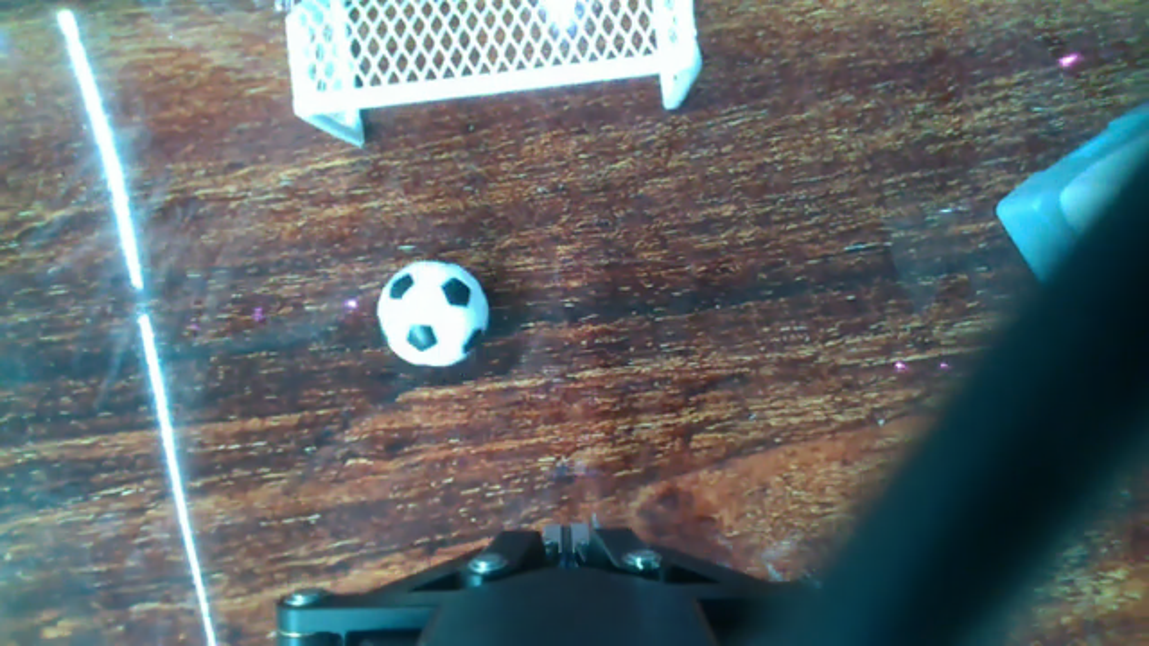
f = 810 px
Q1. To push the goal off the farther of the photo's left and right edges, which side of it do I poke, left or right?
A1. left

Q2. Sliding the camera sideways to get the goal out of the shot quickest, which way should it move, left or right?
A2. right

